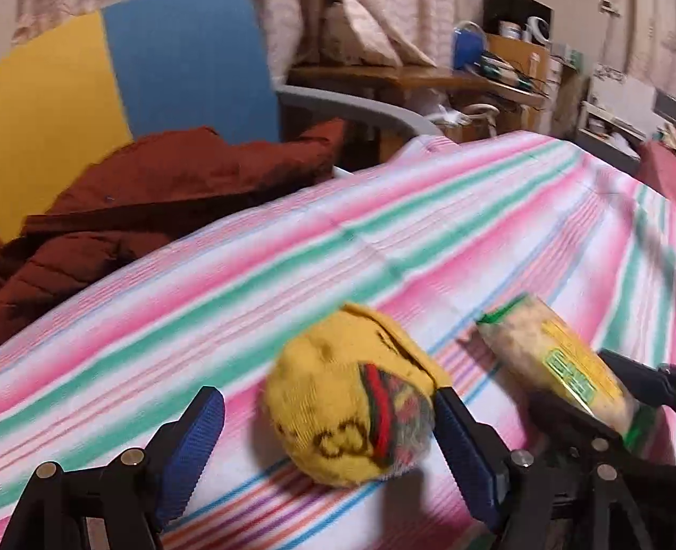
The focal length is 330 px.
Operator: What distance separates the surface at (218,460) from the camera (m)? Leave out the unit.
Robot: 0.111
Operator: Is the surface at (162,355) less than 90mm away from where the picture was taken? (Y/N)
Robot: N.
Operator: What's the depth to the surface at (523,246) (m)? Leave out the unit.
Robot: 0.217
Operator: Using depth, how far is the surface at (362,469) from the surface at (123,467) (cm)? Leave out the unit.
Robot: 6.8
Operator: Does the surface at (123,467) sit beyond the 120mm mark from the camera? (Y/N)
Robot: N.
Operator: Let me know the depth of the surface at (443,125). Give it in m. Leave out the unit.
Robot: 0.825
